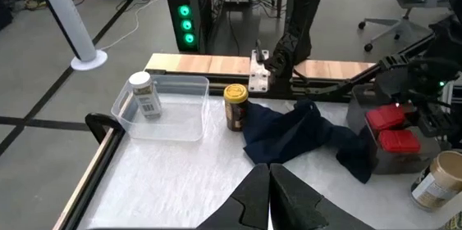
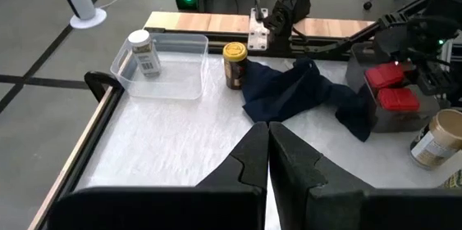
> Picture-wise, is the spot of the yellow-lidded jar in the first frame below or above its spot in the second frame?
below
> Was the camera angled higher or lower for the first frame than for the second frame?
higher
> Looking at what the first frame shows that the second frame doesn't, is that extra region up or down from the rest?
up
